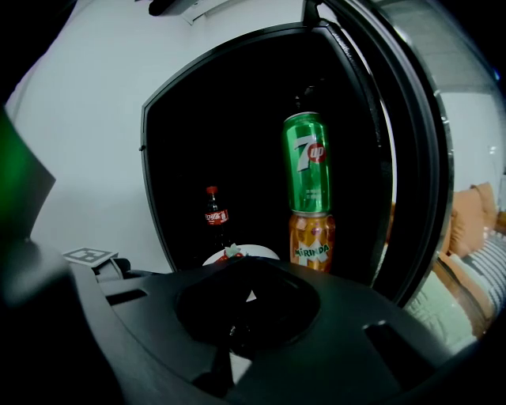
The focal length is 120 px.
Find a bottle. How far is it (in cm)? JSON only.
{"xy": [217, 215], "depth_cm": 25.5}
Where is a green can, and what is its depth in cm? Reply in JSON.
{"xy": [304, 131], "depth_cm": 9.8}
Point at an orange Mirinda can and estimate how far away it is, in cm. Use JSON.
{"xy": [311, 231], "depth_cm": 11.5}
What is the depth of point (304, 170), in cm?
10.7
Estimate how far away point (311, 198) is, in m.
0.110
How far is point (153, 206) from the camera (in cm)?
17.3
